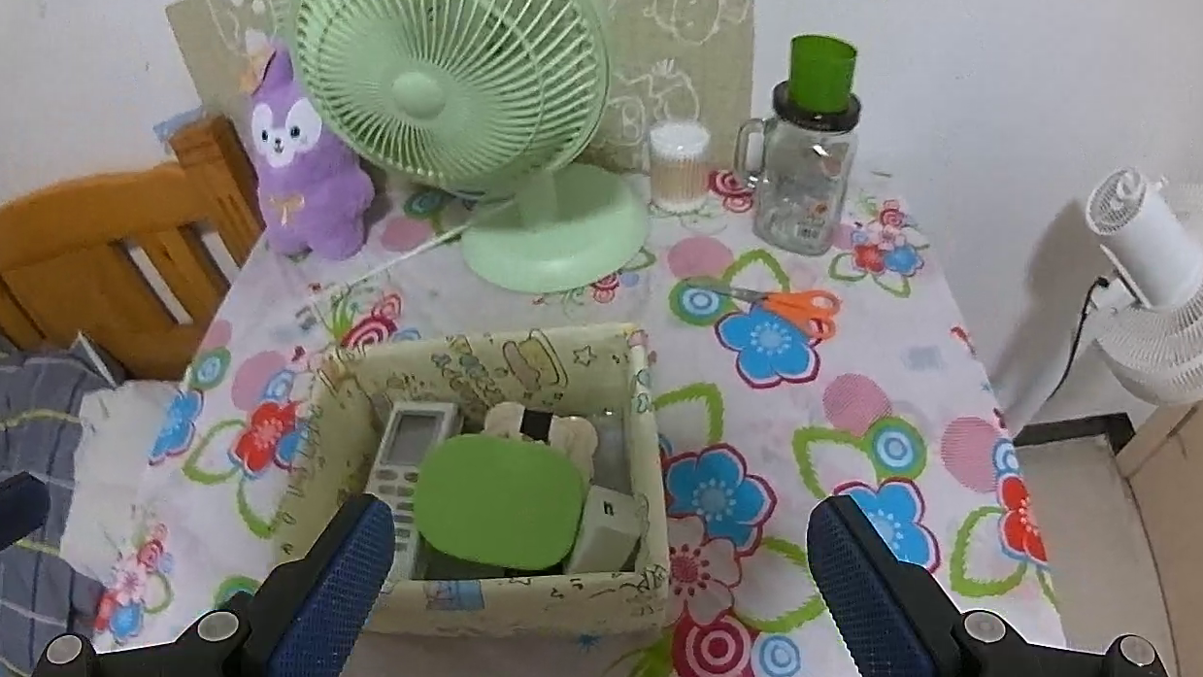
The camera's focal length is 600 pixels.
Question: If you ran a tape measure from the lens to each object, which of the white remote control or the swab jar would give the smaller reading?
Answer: the white remote control

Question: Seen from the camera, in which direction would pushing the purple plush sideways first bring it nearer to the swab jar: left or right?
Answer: right

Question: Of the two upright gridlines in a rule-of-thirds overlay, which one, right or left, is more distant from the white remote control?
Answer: right

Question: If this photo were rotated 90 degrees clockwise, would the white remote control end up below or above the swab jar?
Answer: above

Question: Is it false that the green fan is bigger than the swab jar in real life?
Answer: no

